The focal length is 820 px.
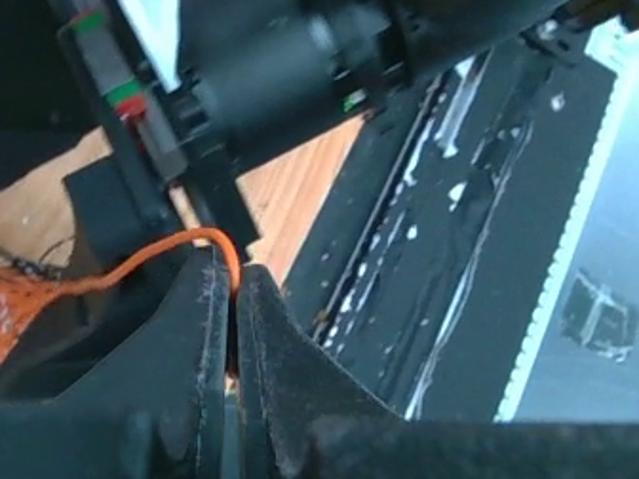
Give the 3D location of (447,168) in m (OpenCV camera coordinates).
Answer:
(0.080, -0.046, 0.531)

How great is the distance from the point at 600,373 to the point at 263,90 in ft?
1.36

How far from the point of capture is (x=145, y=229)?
16.3 centimetres

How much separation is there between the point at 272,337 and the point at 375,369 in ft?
1.28

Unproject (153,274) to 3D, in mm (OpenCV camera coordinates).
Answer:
(-36, 7, 174)

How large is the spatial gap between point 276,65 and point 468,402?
1.143 feet

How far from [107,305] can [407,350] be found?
33.2cm

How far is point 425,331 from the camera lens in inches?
19.88

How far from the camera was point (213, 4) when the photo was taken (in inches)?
7.91

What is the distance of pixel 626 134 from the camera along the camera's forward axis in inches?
23.60

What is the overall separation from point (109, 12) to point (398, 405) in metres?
0.36

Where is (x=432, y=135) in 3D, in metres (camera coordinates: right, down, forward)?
(0.071, -0.067, 0.531)

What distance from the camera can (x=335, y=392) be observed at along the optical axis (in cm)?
8.8

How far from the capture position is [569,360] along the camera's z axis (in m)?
0.54

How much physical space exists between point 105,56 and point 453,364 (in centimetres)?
37.1

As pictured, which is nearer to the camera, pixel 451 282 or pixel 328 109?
pixel 328 109

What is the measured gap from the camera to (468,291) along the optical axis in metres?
0.52

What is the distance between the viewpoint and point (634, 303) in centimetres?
57.4

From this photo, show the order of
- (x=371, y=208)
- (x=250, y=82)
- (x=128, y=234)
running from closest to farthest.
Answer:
(x=128, y=234), (x=250, y=82), (x=371, y=208)

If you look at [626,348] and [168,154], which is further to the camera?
[626,348]

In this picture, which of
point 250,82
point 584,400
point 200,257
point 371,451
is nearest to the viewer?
point 371,451

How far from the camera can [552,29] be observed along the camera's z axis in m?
0.57

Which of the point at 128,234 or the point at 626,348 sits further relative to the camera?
the point at 626,348
